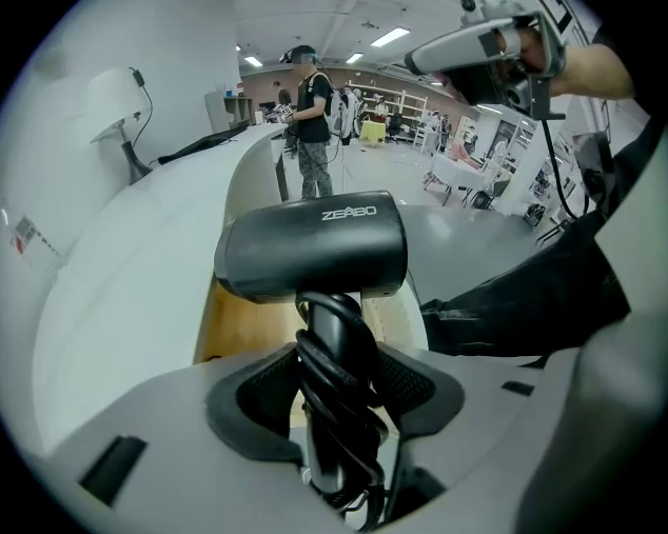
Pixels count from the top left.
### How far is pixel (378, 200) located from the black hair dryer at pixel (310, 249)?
around 5.4 cm

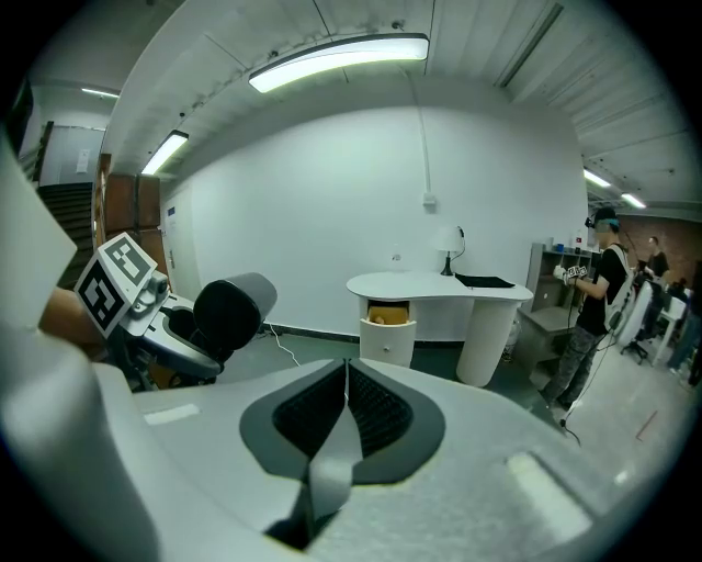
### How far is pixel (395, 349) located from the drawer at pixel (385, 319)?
around 30.9 cm

